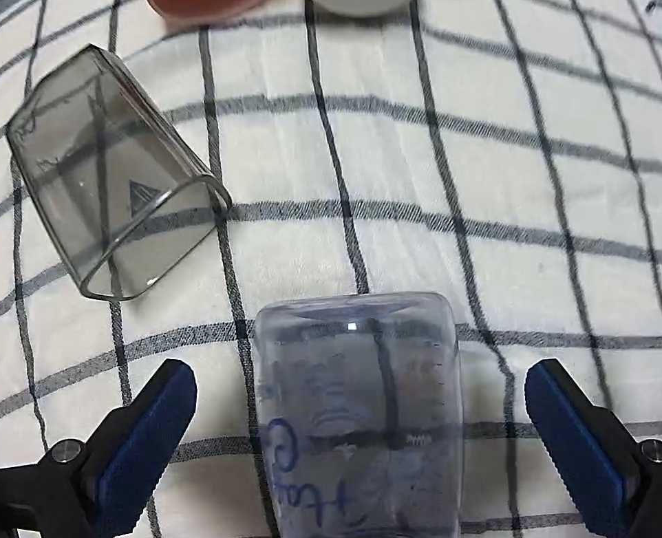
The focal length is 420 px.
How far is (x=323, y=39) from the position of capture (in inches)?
7.68

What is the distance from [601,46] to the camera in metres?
0.195

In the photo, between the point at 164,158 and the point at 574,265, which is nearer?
the point at 164,158

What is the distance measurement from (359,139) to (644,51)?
21.1 cm

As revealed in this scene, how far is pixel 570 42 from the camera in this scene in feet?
0.641

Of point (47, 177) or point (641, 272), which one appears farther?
point (641, 272)

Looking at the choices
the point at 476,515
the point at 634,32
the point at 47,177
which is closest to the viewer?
the point at 47,177

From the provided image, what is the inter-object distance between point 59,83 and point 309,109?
11.7 cm

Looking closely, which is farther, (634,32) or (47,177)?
(634,32)

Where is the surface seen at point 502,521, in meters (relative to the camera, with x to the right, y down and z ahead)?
(0.081, 0.126, 0.169)

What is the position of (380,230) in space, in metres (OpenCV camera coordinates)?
(0.022, -0.017, 0.185)

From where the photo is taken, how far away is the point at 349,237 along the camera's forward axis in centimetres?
18.4

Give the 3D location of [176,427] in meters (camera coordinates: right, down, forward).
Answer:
(-0.041, 0.042, 0.100)

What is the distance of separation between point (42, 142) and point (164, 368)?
0.109 m

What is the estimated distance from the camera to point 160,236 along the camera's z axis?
18.4 centimetres

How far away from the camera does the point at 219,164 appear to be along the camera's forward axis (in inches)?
7.44

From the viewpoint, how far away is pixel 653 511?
48 mm

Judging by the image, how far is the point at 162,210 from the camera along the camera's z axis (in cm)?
18.5

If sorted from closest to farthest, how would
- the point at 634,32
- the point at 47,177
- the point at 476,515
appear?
the point at 47,177 → the point at 476,515 → the point at 634,32

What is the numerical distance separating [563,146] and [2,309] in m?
0.313

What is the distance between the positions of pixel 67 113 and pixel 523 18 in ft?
0.792

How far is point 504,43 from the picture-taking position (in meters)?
0.195

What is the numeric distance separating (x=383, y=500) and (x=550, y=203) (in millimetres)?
155
